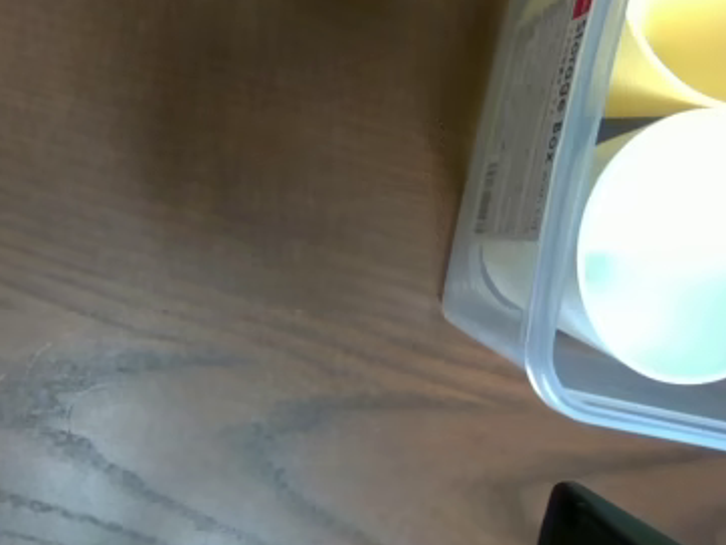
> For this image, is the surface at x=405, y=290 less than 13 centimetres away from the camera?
no
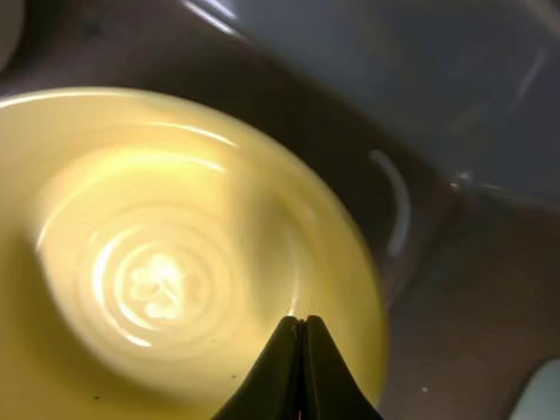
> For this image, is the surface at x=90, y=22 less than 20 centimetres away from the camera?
yes
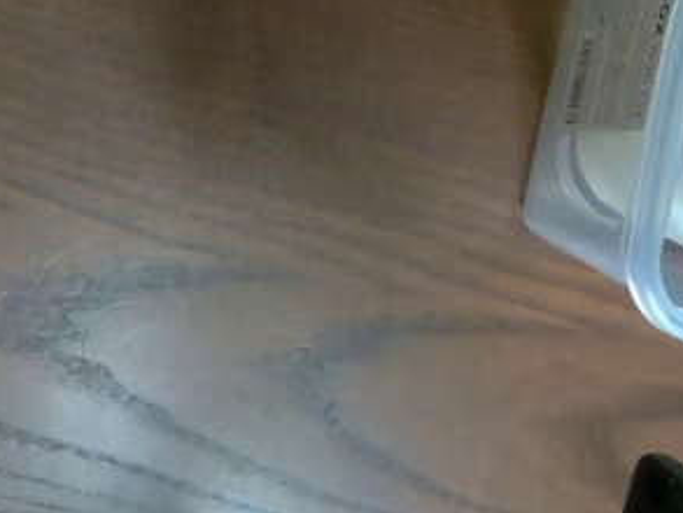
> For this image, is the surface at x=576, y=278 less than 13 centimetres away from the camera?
no
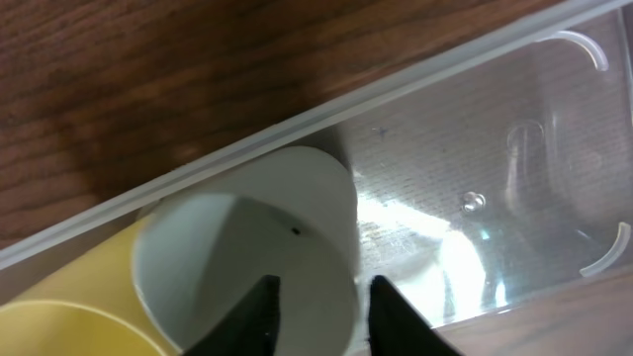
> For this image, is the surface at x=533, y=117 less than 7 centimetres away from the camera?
no
